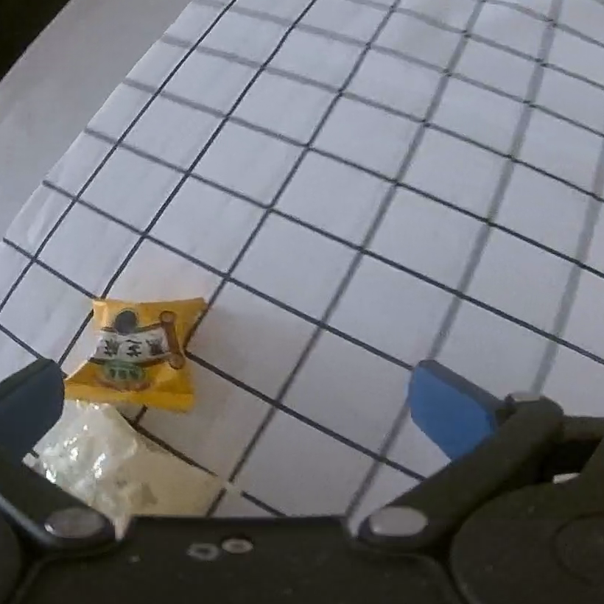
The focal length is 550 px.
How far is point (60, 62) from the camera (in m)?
0.33
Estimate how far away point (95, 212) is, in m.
0.27
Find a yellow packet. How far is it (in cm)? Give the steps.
Pixel: (138, 362)
Endpoints: (129, 402), (140, 303)
Apparent span = √((140 − 129)² + (402 − 303)²) = 100 px
Real span ≈ 4.0 cm
Distance = focal length × real span ÷ apparent span = 550 × 4.0 ÷ 100 = 22.0 cm
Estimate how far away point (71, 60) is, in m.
0.33
